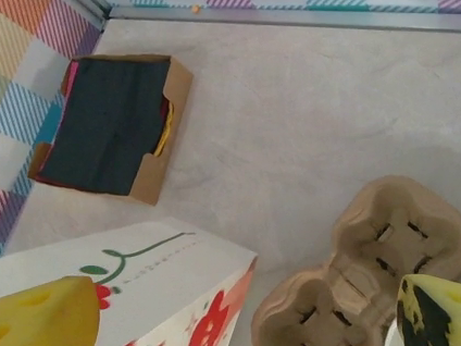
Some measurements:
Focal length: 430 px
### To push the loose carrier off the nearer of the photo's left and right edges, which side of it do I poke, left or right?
left

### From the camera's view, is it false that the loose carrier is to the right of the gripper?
no

